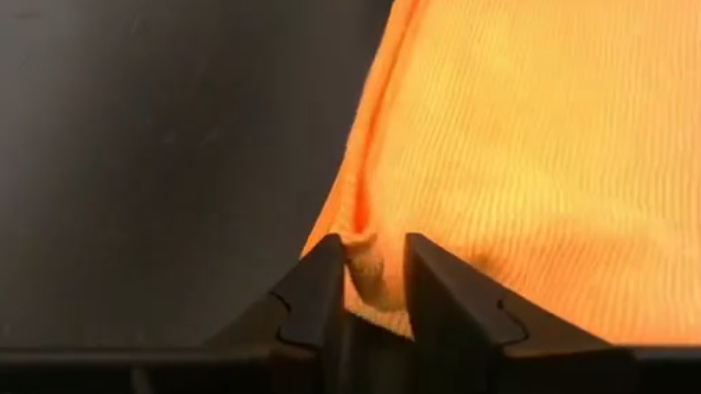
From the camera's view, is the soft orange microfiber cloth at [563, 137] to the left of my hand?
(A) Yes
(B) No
(B) No

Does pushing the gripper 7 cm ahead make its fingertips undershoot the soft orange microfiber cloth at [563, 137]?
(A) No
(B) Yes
(A) No

